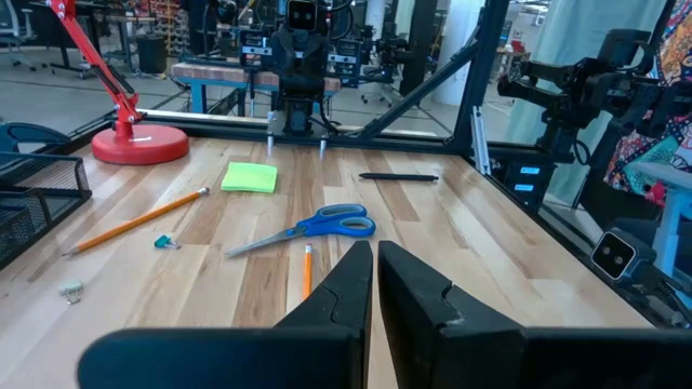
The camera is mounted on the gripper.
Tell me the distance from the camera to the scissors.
Around 45 cm.
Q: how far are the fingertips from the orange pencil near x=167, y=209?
Around 40 cm.
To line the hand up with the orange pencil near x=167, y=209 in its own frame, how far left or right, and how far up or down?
Left: 24 cm / down: 11 cm.
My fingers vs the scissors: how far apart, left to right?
Left: 2 cm.
